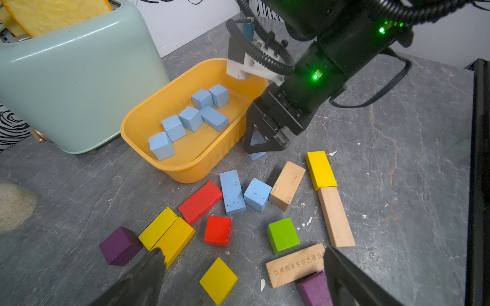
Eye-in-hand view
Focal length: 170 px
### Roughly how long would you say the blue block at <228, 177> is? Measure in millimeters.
61 millimetres

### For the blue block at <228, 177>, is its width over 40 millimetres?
no

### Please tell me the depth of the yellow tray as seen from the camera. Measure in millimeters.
324 millimetres

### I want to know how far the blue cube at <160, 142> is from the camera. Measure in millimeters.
287 millimetres

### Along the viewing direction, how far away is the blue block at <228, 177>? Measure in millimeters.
267 millimetres

